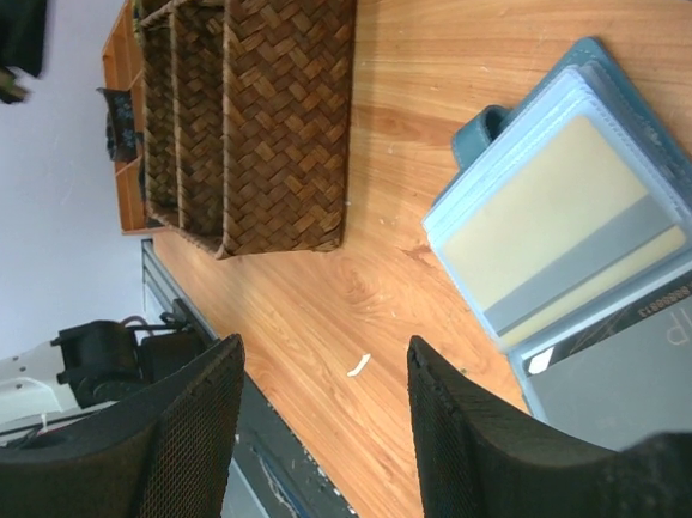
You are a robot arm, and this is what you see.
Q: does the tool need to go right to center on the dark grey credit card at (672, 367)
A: yep
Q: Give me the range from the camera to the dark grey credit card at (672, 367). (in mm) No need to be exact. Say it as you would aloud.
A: one hundred sixty-six millimetres
